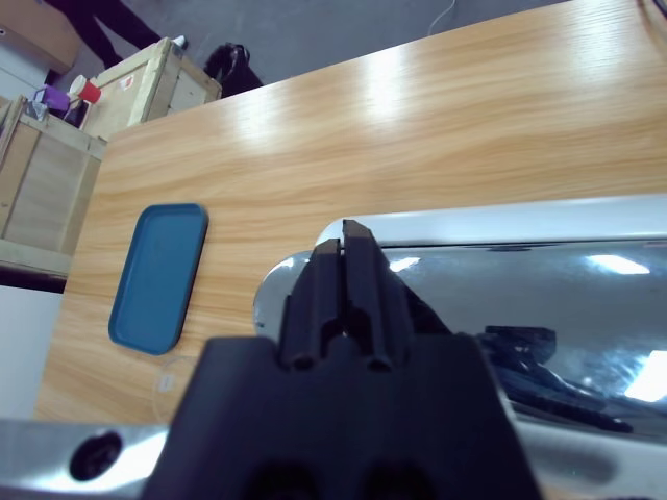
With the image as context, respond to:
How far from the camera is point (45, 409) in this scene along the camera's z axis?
53.4 centimetres

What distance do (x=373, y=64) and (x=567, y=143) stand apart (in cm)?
24.7

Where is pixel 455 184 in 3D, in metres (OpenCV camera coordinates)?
(0.118, -0.083, 0.320)

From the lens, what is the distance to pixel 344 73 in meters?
0.410

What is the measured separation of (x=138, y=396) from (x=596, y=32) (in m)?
0.703

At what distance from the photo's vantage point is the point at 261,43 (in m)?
1.709

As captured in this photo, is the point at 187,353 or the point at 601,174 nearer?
the point at 601,174

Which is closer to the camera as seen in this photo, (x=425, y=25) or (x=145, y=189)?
(x=145, y=189)

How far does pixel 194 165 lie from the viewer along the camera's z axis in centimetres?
50.1

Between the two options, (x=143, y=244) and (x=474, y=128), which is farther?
(x=143, y=244)

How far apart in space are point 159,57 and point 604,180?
1352 millimetres

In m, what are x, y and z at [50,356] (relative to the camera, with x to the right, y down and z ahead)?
(-0.539, 0.170, 0.560)

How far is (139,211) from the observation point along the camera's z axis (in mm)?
536

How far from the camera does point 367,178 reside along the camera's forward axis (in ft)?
1.192

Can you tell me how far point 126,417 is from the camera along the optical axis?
44.3 centimetres

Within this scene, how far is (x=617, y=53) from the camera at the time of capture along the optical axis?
281 millimetres

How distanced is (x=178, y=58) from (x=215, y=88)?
179mm

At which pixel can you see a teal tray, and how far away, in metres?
(162, 273), 0.473 metres
